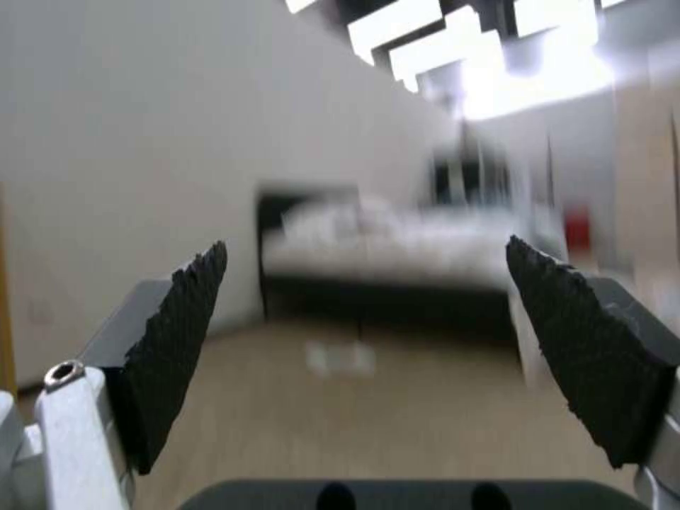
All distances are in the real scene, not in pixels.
> How far is the point at (108,139) to the point at (143,187)?
0.27 meters.
> Tell me the distance from the camera to the point at (136,261).
2.13 meters.
> How far away does the point at (256,397) sit from the point where this was shot?
1.30 meters.
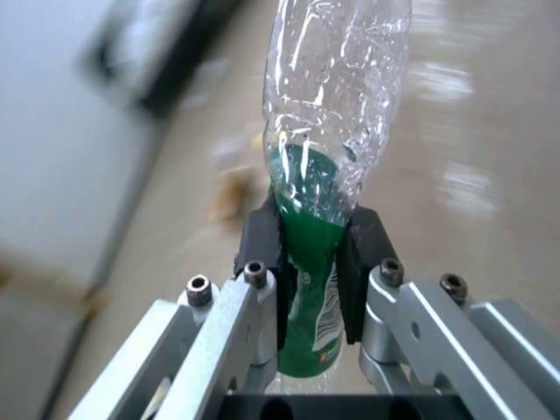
> How far is the point at (343,166) to the point at (335,87)?
0.02 meters.
> Tell me the distance from the camera to the point at (364,68).
0.10 meters.
> How far away does the point at (520,62) sit from the point where this was shot?
0.32 meters.
